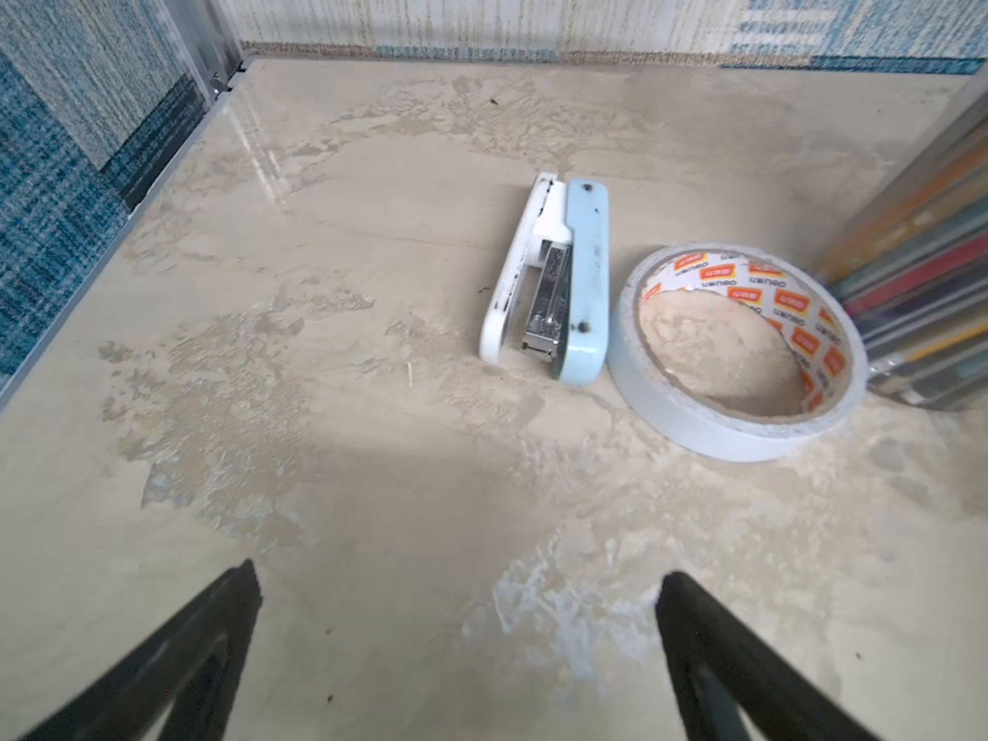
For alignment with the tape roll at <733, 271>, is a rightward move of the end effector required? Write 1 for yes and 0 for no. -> 1
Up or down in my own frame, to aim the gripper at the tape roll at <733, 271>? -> up
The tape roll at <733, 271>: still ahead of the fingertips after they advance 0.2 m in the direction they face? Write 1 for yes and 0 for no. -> 0
